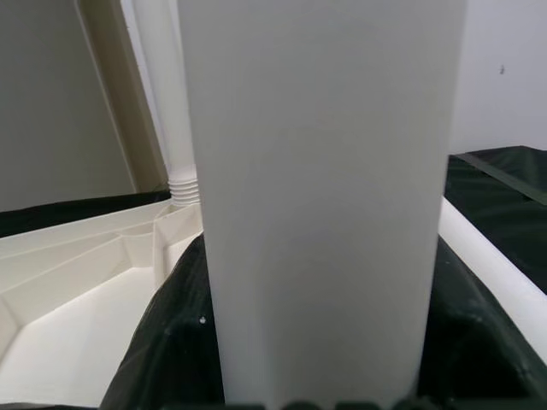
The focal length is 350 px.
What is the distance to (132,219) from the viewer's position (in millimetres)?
361

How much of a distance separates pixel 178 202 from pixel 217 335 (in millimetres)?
325

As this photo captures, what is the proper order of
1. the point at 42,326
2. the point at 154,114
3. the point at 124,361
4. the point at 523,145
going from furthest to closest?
the point at 523,145 > the point at 154,114 > the point at 42,326 > the point at 124,361

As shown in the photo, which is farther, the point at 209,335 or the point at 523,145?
the point at 523,145

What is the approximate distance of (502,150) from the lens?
1.739ft

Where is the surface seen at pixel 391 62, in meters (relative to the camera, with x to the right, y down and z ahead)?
(0.018, -0.021, 0.053)

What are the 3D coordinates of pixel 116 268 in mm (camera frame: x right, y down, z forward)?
(-146, 65, 321)

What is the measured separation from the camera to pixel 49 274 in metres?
0.297

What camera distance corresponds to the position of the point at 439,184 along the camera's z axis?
0.060 meters

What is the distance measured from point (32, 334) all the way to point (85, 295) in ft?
0.156

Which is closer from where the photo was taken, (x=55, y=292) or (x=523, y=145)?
(x=55, y=292)

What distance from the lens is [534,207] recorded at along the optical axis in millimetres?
391

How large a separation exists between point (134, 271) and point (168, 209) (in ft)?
0.242

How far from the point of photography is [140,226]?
1.145 ft

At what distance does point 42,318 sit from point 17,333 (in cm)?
1.8

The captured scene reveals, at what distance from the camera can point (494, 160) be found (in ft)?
1.733

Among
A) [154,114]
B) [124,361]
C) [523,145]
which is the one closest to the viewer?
[124,361]

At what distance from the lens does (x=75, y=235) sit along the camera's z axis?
0.350 m

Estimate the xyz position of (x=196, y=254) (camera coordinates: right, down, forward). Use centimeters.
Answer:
(-1.6, 1.2, 7.2)

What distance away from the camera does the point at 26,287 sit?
28.4 cm

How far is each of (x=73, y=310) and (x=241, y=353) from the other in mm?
274

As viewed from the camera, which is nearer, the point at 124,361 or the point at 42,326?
the point at 124,361
